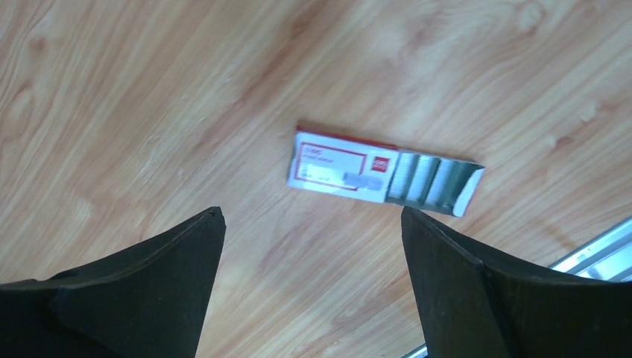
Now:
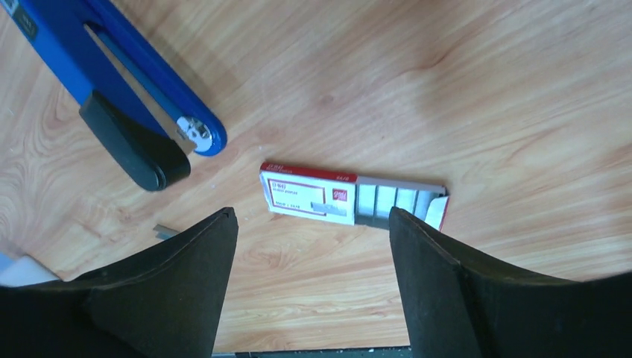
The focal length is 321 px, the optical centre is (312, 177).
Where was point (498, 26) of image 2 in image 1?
[156, 220]
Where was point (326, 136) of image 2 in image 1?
hidden
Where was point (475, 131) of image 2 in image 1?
hidden
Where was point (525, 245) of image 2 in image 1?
[264, 333]
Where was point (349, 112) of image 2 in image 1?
hidden
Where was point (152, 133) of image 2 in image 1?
out of view
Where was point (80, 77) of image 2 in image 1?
out of view
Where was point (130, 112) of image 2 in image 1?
out of view
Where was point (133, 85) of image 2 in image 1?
out of view
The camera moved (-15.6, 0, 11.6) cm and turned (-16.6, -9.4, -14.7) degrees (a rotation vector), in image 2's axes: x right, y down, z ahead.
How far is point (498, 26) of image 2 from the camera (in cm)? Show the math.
Same point in image 1: (156, 220)
Lens distortion: small
Without the rotation = (156, 220) rotated by (16.6, 9.4, 14.7) degrees = (220, 94)
Parallax in x = 220 - 498 = -278 px
Pixels from centre = 220 - 312 = -92 px
Depth = (focal length * move right - pixels from centre * move ahead) / parallax = (321 * (-15.6) - (-92) * 11.6) / (-278) = (-5007.6 - (-1067.2)) / (-278) = -3940.4 / (-278) = 14.2 cm
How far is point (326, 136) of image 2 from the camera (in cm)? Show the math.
Same point in image 1: hidden, so can't triangulate
Depth ≈ 20.2 cm
